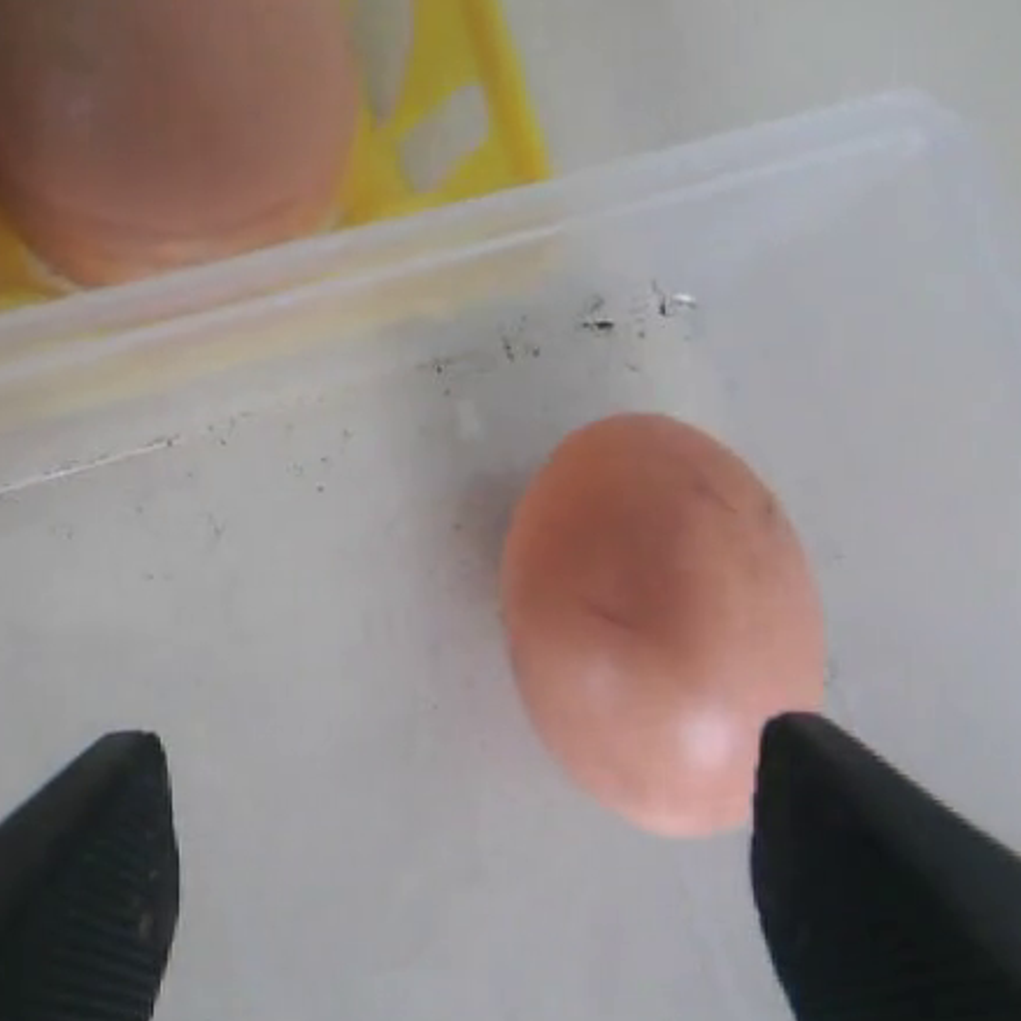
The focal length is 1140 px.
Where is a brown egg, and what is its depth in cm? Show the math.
Pixel: (661, 603)
Opposite edges: (565, 764), (753, 475)
Apparent span = √((753 - 565)² + (764 - 475)²) = 345 px
Physical span ≈ 4.5 cm
Distance = focal length · physical span / apparent span = 1140 · 4.5 / 345 = 14.9 cm
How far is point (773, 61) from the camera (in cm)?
21.4
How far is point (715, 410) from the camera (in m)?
0.200
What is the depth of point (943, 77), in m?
0.226
